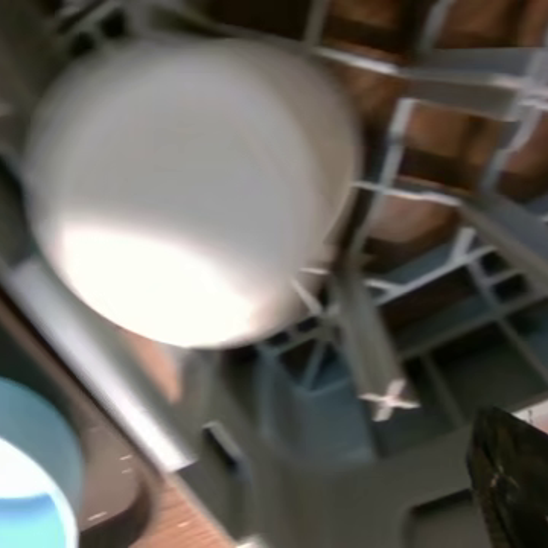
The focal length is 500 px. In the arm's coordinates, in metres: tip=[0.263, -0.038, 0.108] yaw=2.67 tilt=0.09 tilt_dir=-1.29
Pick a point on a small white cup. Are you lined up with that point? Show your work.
Small white cup: pixel (197, 189)
Going straight down, the gripper lands at: (240, 256)
Gap right in the picture ≈ -0.006 m
Gap up in the picture ≈ 0.046 m
Picture right, in the arm's axes = (cos(yaw), sin(yaw)) = (cos(2.67), sin(2.67)) = (-0.891, 0.454)
Picture up, in the arm's axes = (-sin(yaw), cos(yaw)) = (-0.454, -0.891)
Move = gap right × picture right + gap up × picture up = -0.006 × (-0.891, 0.454) + 0.046 × (-0.454, -0.891) = (-0.016, -0.044) m
New position = tip + move = (0.263, -0.038) + (-0.016, -0.044) = (0.247, -0.082) m
Distance to move = √((-0.016)² + (-0.044)²) = 0.047 m
Lined up (within 0.02 m)? 0.047 ≥ 0.02, so no
